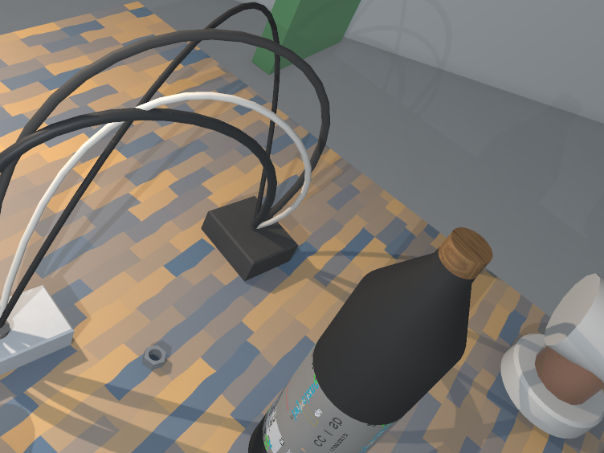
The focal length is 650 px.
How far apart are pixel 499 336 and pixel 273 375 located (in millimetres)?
334

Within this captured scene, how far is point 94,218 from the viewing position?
2.349 feet

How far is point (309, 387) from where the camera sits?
0.498 m

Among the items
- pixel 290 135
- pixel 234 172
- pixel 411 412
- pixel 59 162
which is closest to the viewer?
pixel 290 135

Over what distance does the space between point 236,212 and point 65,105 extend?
0.268m

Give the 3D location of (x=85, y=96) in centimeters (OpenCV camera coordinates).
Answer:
(-28.2, -16.9, 84.7)

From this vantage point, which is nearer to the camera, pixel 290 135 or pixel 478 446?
pixel 290 135

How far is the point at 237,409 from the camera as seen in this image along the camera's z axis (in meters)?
0.624

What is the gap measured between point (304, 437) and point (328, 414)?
42 mm

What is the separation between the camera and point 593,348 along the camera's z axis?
68.5 centimetres

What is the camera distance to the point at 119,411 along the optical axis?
578 millimetres

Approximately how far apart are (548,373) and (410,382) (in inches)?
15.05

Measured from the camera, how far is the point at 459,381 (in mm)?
759

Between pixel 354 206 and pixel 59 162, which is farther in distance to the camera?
pixel 354 206

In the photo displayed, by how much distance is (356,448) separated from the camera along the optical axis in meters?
0.508

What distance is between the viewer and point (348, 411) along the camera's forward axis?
475mm

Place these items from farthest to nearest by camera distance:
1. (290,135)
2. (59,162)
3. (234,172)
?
1. (234,172)
2. (59,162)
3. (290,135)

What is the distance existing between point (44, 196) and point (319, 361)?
25.3 centimetres

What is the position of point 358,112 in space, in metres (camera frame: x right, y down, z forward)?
(0.240, -0.482, 2.751)

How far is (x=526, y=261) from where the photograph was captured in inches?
97.75

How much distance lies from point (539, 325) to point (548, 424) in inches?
6.87

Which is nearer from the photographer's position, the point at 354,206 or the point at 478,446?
the point at 478,446

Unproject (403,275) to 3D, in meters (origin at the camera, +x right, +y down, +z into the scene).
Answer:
(0.068, 0.032, 0.433)
